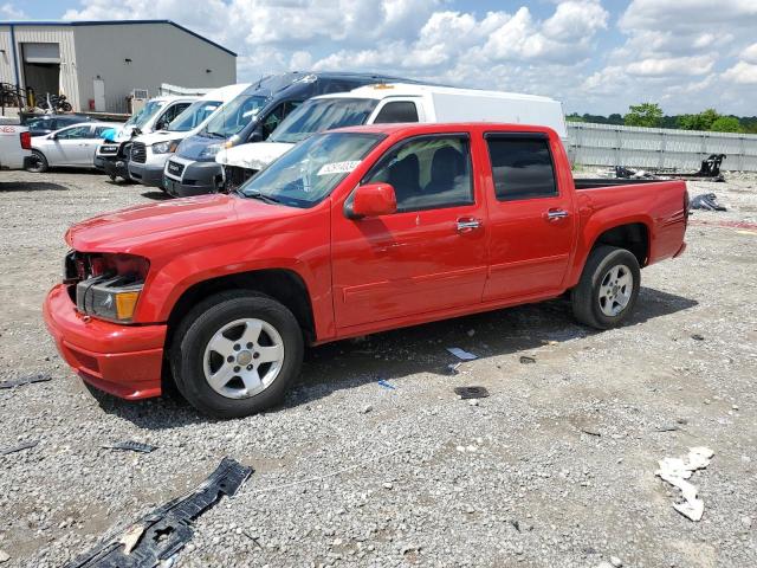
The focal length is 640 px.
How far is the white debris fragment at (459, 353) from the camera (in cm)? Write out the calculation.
Endpoints: (447, 348), (474, 359)
Actual size ≈ 23.7 cm
Apparent size = √((474 − 447)² + (359 − 348)²) = 29 px
Distance = focal length × actual size / apparent size = 640 × 23.7 / 29 = 523.0 cm
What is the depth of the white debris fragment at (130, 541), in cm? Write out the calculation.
Endpoints: (143, 524), (123, 553)
Actual size ≈ 15.9 cm
Apparent size = √((143 − 123)² + (553 − 524)²) = 35 px
Distance = focal length × actual size / apparent size = 640 × 15.9 / 35 = 290.7 cm
